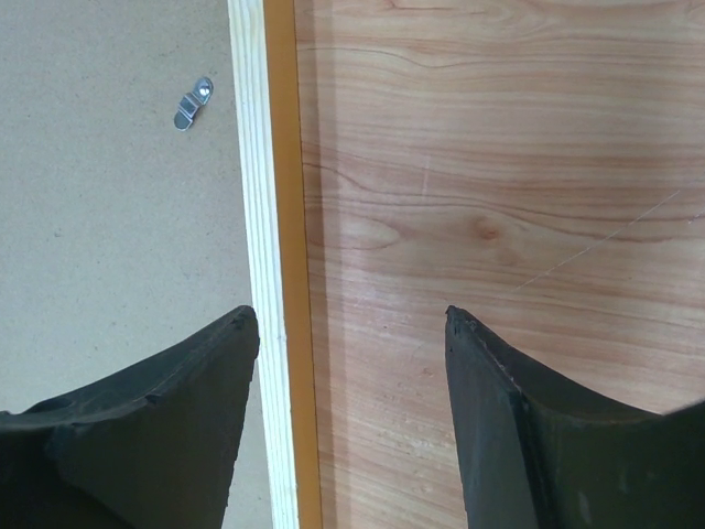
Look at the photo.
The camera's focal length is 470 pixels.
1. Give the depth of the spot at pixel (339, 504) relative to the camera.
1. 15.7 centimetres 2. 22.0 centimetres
2
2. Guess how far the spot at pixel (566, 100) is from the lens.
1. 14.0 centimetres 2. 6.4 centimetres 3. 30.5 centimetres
1
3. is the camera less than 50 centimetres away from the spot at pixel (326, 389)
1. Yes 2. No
1
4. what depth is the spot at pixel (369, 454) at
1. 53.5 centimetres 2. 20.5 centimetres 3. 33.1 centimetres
2
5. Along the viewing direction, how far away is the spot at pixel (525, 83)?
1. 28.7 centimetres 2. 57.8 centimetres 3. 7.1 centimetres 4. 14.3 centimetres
4
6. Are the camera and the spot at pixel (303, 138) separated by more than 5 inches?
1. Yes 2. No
1
